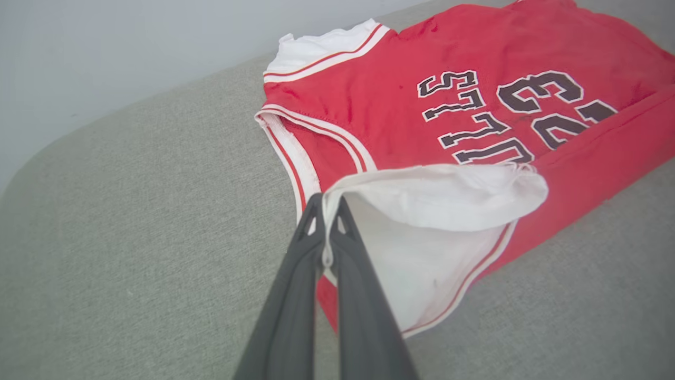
Query: Nearer to camera: the surface at (575,22), or the surface at (612,68)?
Result: The surface at (612,68)
Query: need distance the surface at (612,68) to the surface at (575,22)
Result: Roughly 9 centimetres
Query: Given the surface at (295,184) and the surface at (221,91), return the one closer to the camera.
Result: The surface at (295,184)
